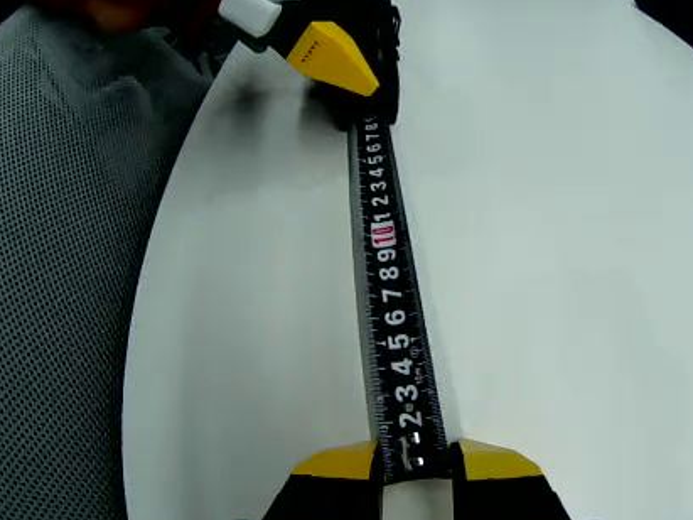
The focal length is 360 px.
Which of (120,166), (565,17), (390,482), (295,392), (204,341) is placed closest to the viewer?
(390,482)

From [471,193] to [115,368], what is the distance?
0.767ft

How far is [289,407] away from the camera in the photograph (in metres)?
0.139

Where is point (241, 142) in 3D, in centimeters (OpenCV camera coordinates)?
(-7.6, -8.2, 23.7)

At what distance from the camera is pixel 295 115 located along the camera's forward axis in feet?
0.782

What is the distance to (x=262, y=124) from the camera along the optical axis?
0.243 metres

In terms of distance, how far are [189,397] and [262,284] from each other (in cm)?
6.6

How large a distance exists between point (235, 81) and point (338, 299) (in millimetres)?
248

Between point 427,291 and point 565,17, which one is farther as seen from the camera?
point 565,17

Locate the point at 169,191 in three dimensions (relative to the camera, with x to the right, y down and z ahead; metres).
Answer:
(-0.127, -0.048, 0.229)

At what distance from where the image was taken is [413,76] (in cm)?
23.8

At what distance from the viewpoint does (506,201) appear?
0.167 metres

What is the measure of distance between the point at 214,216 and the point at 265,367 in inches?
3.91

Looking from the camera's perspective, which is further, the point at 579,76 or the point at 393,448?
the point at 579,76

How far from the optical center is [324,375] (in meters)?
0.143

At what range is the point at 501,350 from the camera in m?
0.132

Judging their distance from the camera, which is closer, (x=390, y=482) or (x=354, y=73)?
(x=390, y=482)

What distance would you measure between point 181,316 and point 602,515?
0.711 feet

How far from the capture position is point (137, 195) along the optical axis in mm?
235

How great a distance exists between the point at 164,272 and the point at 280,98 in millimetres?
154

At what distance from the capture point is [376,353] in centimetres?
12.9

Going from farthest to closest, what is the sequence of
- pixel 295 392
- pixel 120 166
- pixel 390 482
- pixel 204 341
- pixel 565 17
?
pixel 565 17 → pixel 120 166 → pixel 204 341 → pixel 295 392 → pixel 390 482

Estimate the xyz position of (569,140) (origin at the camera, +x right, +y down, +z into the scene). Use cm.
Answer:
(13.3, -7.6, 18.1)
